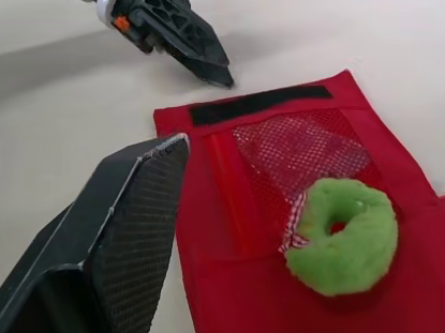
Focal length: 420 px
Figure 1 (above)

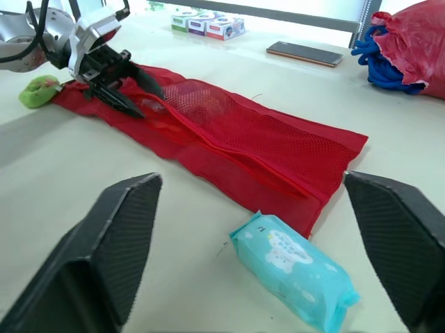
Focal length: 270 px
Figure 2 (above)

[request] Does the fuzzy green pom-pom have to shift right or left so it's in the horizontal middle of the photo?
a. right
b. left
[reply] a.
